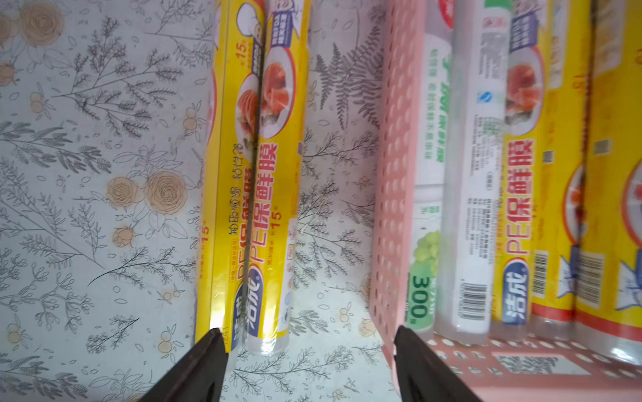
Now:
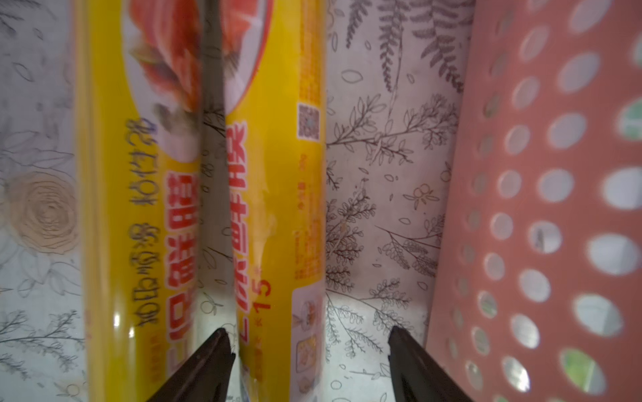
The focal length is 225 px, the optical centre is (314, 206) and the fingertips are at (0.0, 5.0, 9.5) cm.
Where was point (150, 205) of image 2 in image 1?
[238, 179]
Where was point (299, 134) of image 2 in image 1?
[297, 153]
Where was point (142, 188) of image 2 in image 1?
[236, 172]
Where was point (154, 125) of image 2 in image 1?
[242, 146]
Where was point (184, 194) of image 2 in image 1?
[249, 176]
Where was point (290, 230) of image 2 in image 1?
[292, 188]
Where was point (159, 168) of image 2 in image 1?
[243, 164]
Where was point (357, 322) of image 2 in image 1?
[331, 255]
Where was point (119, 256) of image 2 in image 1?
[225, 200]
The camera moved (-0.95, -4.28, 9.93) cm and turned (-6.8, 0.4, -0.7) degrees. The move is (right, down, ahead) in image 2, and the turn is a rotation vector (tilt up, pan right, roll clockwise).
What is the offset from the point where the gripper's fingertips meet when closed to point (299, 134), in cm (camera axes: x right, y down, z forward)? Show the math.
In image 1: (297, 153)
Lens distortion: small, but non-square pixels can throw off triangulation
Depth ≈ 7.7 cm
Right of the camera ≈ -0.5 cm
Down from the camera ≈ -2.3 cm
From the fingertips = (right, down, depth) - fingertips = (-0.5, -2.3, 7.7) - (0.0, 5.0, 9.5) = (-0.5, -7.3, -1.8) cm
Would the fingertips close on that exact spot? no
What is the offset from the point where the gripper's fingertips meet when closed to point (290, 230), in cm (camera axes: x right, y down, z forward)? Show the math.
In image 1: (292, 188)
Lens distortion: small
Corrected for the turn = (292, 188) rotated by (6.8, -0.4, 0.7) degrees = (290, 160)
Shift in y = 160 - 230 = -70 px
Pixels from centre = 160 - 206 = -46 px
Depth = (focal length * move down - pixels from centre * move ahead) / shift = (225 * (-4.28) - (-46) * 9.93) / (-70) = (-963 - (-456.78)) / (-70) = -506.22 / (-70) = 7.2 cm
Right of the camera = (x - centre x) * depth / focal length = (290 - 314) * 7.2 / 225 = -0.8 cm
Down from the camera = (y - centre y) * depth / focal length = (230 - 206) * 7.2 / 225 = 0.8 cm
From the fingertips = (right, down, depth) - fingertips = (-0.8, 0.8, 7.2) - (0.0, 5.0, 9.5) = (-0.8, -4.2, -2.3) cm
Would the fingertips close on that exact spot? no
